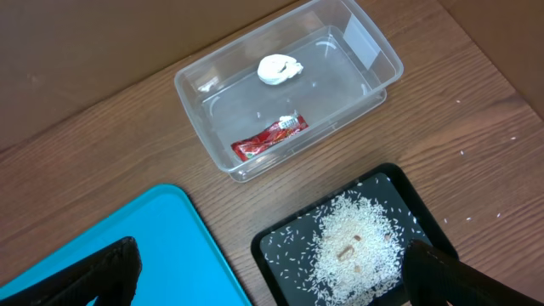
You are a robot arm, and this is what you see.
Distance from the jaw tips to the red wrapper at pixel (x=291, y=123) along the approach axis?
39.7 centimetres

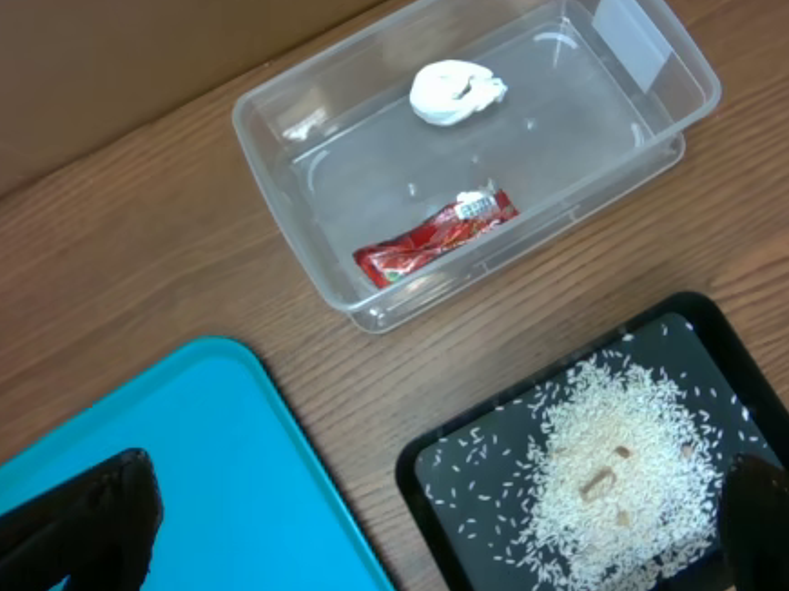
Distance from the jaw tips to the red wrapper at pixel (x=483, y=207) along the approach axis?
39.6 centimetres

